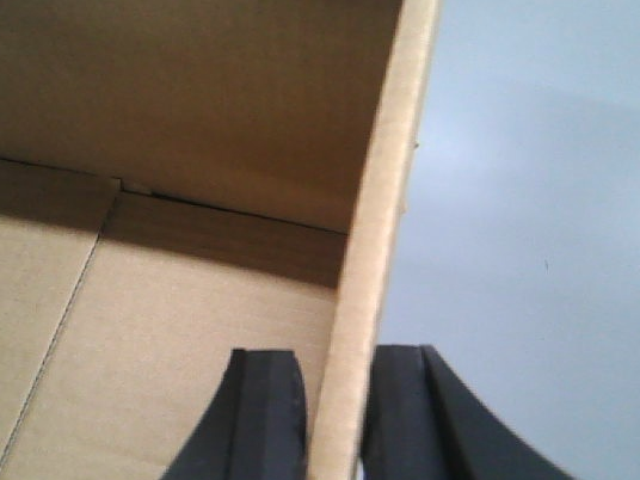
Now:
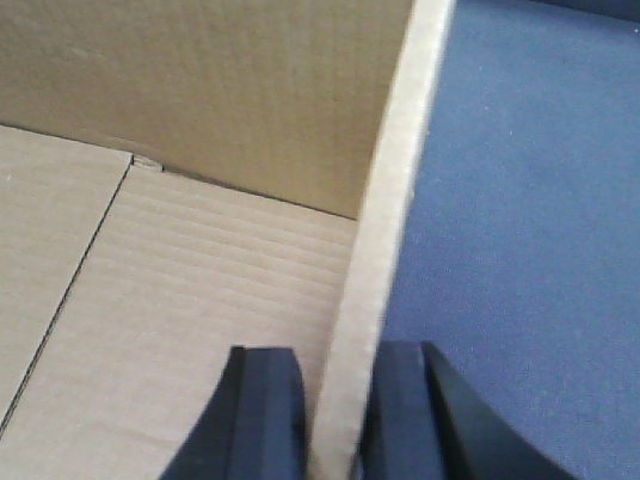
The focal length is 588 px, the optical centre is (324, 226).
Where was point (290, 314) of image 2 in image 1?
[264, 329]
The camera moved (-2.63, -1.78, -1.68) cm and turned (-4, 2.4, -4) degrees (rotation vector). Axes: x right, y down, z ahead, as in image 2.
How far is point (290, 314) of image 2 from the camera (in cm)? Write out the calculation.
In image 1: (264, 329)
Lens distortion: small
Corrected for the turn = (264, 329) rotated by (4, -2.4, 4) degrees = (234, 282)
Shift in x = 234 - 290 = -56 px
Pixels from centre = 234 - 324 = -90 px
Depth = (focal length * move right - pixels from centre * move ahead) / shift = (588 * (-2.63) - (-90) * (-1.68)) / (-56) = (-1546.44 - 151.2) / (-56) = -1697.64 / (-56) = 30.3 cm
